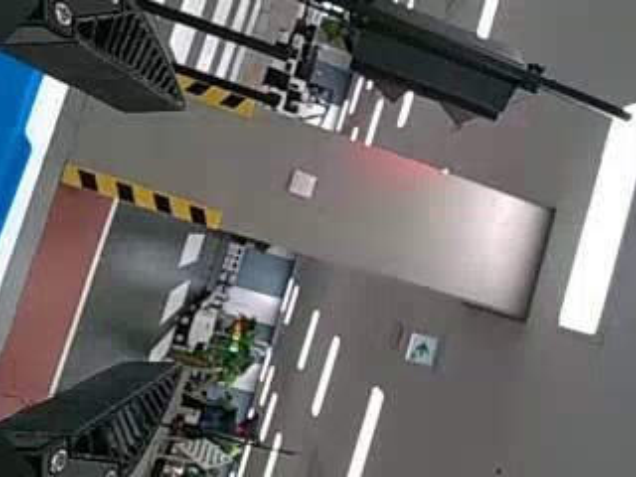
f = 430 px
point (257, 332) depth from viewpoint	693.9 cm
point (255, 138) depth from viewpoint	228.5 cm
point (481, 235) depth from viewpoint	245.8 cm
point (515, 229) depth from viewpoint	249.1 cm
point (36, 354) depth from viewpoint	273.8 cm
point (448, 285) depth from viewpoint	242.1 cm
